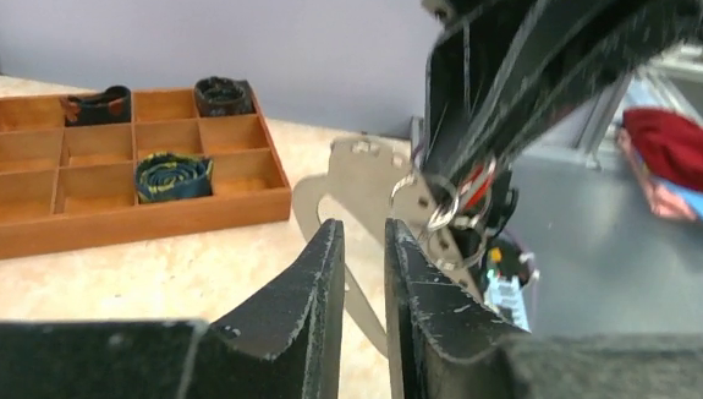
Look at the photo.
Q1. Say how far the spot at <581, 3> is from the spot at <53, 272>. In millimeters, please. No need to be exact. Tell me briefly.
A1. Straight line: 567 millimeters.

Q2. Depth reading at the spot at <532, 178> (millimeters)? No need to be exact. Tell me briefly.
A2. Its depth is about 800 millimeters.

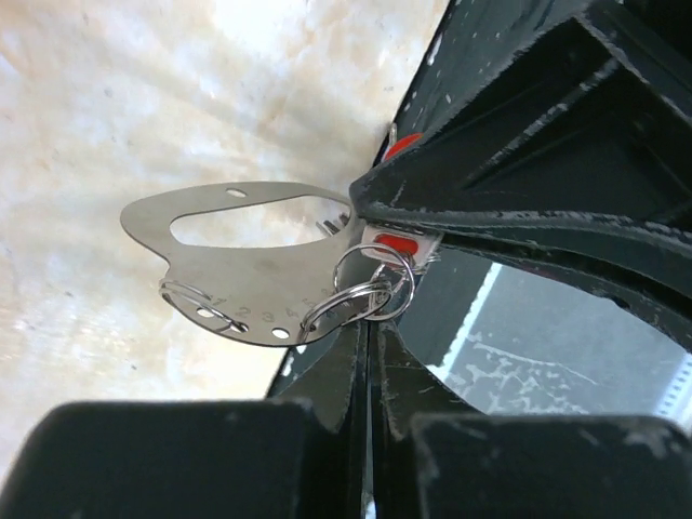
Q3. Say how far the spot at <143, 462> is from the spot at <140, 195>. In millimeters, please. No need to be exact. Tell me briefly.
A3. Straight line: 213 millimeters.

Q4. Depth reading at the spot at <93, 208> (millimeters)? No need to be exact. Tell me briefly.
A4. Its depth is about 217 millimeters.

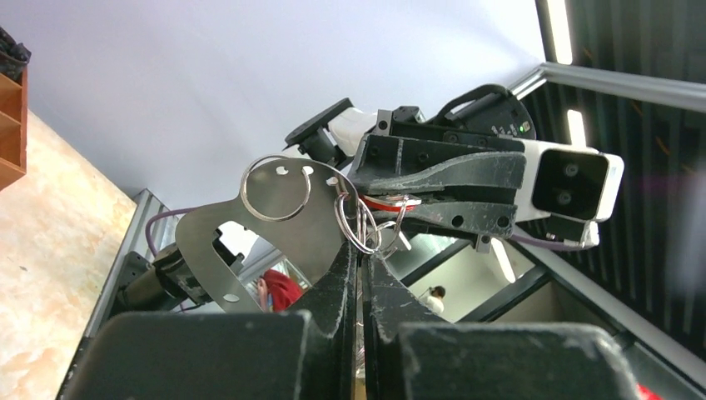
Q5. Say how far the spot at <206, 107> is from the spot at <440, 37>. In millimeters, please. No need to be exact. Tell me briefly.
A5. Straight line: 520 millimeters.

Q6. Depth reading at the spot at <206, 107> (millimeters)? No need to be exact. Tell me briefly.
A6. Its depth is about 690 millimeters.

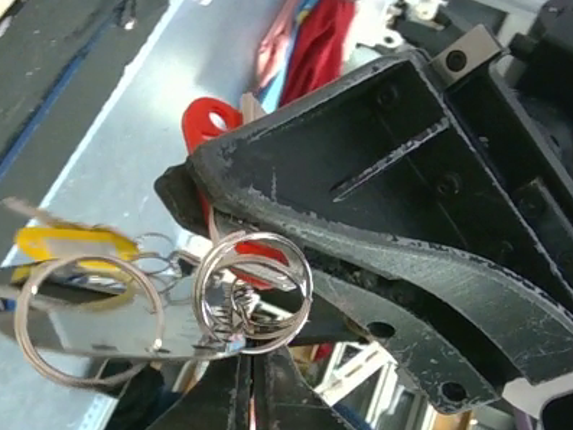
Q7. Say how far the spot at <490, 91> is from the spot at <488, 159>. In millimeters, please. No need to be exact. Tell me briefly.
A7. Straight line: 19 millimeters.

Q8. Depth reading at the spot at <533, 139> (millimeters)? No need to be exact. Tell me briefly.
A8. Its depth is about 182 millimeters.

